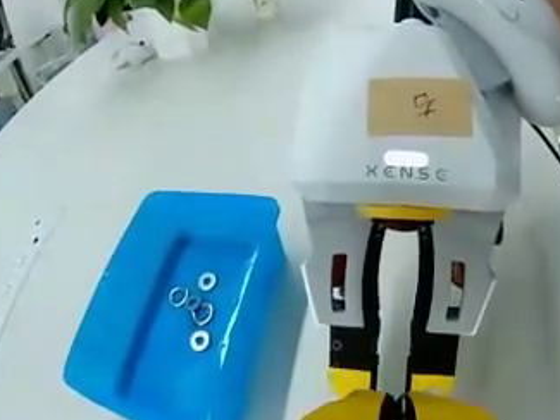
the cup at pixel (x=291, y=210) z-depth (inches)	not in frame
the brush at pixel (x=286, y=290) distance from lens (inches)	no brush in view
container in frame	yes
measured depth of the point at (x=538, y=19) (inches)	2.5
